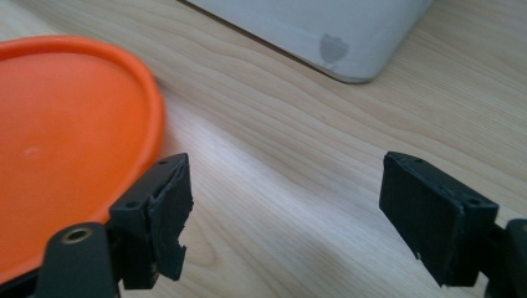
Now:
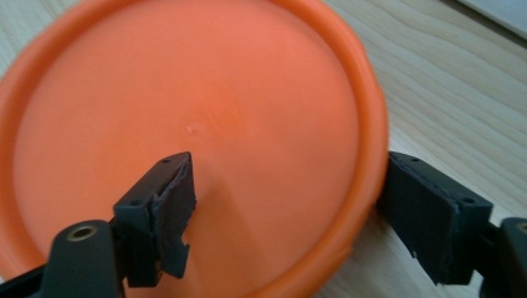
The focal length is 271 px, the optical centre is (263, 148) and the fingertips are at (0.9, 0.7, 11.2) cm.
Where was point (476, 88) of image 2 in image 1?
[255, 87]
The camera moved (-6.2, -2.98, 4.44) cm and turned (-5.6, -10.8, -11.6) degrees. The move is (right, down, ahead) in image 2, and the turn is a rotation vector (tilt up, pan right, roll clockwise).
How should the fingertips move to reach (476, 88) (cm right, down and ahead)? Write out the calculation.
Match in image 1: (255, 87)
Lens distortion: small
With the camera's turn undone = (255, 87) rotated by (5.6, 10.8, 11.6) degrees = (323, 62)
Parallax in x = 323 - 476 = -153 px
Pixels from centre = 323 - 263 = 60 px
Depth = (focal length * move right - pixels from centre * move ahead) / parallax = (271 * (-6.2) - 60 * 4.44) / (-153) = (-1680.2 - 266.4) / (-153) = -1946.6 / (-153) = 12.7 cm
Right of the camera = (x - centre x) * depth / focal length = (476 - 263) * 12.7 / 271 = 10.0 cm
Down from the camera = (y - centre y) * depth / focal length = (88 - 148) * 12.7 / 271 = -2.8 cm
From the fingertips = (right, down, depth) - fingertips = (10.0, -2.8, 12.7) - (0.9, 0.7, 11.2) = (9.1, -3.5, 1.5) cm
Between the fingers? no
